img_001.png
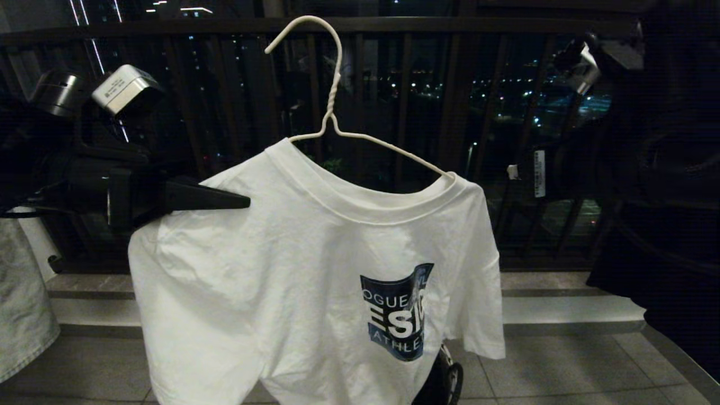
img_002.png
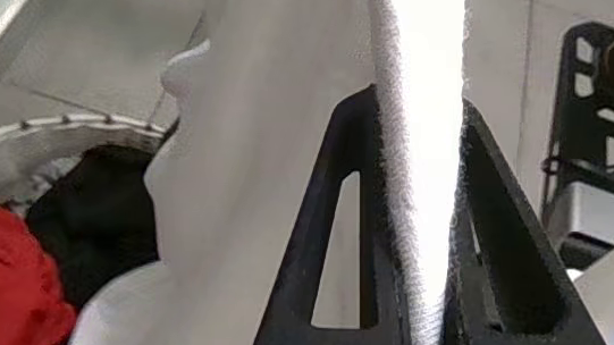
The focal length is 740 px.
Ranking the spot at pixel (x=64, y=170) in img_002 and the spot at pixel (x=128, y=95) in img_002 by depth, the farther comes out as the spot at pixel (x=128, y=95) in img_002.
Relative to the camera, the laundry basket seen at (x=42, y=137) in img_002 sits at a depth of 72.7 centimetres.
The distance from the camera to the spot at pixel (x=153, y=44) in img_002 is 120.6 centimetres.
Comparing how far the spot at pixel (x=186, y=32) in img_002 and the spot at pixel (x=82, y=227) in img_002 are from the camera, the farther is the spot at pixel (x=186, y=32) in img_002.
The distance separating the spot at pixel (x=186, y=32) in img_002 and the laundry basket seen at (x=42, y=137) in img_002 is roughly 55.4 centimetres.
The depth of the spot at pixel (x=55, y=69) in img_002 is 113.9 centimetres.
